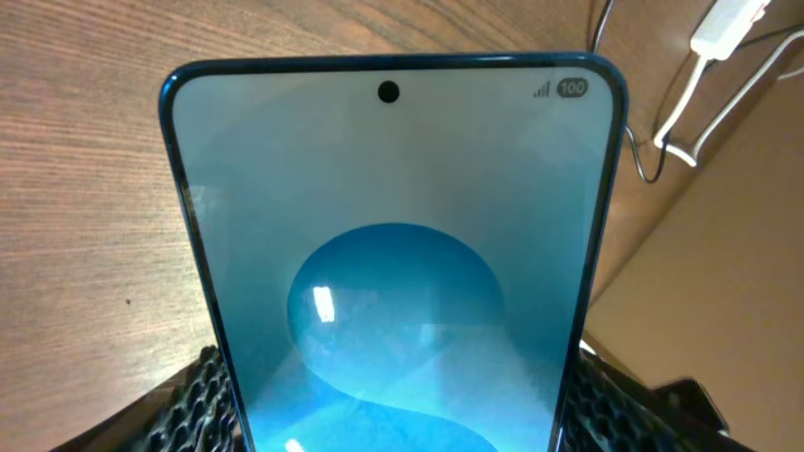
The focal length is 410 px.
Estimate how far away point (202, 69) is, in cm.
6.6
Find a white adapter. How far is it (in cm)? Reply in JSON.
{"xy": [730, 19], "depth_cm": 36.9}
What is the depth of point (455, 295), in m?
0.081
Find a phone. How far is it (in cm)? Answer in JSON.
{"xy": [395, 180], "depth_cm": 7.2}
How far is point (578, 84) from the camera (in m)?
0.064
